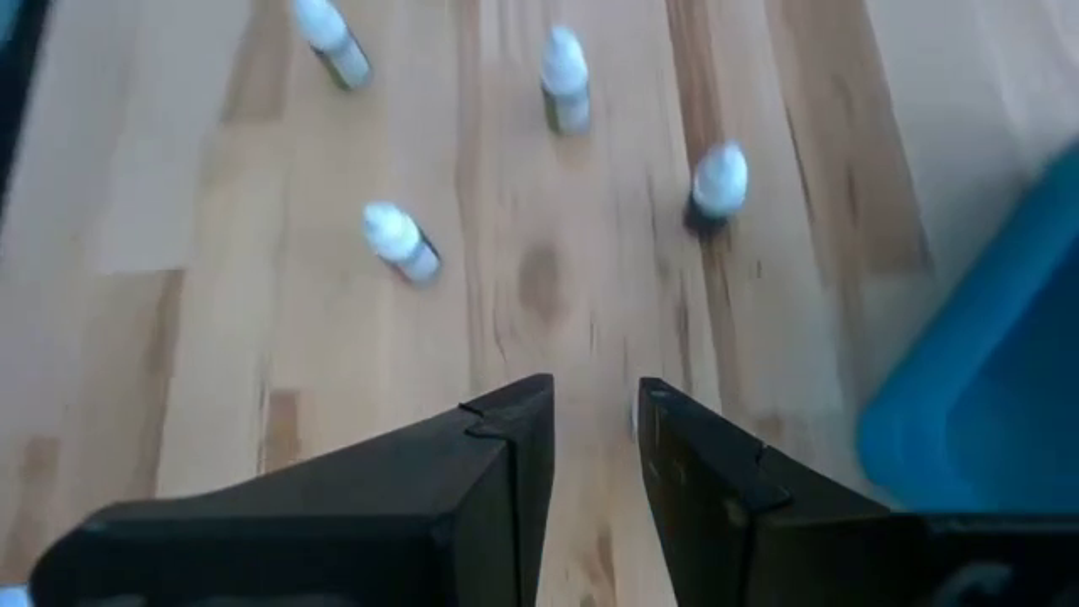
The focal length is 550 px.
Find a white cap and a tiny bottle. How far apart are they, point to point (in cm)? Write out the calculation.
White cap: pixel (563, 53), depth ~ 20.0 cm
Tiny bottle: pixel (398, 241), depth ~ 19.3 cm
Gap in the image plane ~ 9.1 cm
Depth gap = 20.0 - 19.3 = 0.7 cm
Distance = sqrt(gap in the image plane**2 + depth gap**2) = sqrt(9.1**2 + 0.7**2) = 9.1 cm
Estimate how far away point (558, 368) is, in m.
0.211
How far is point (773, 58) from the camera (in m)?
0.240
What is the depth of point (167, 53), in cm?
27.2
